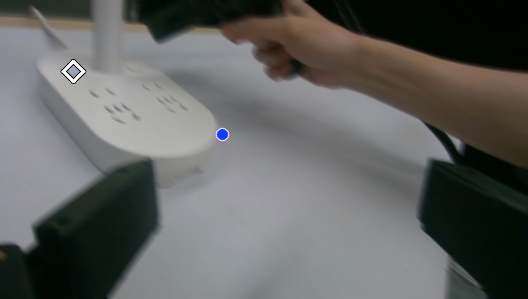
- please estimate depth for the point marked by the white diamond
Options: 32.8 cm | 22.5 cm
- 22.5 cm
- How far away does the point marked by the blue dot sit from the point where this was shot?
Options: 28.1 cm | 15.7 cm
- 28.1 cm
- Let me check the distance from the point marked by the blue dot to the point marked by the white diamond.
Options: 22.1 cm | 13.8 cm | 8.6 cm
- 13.8 cm
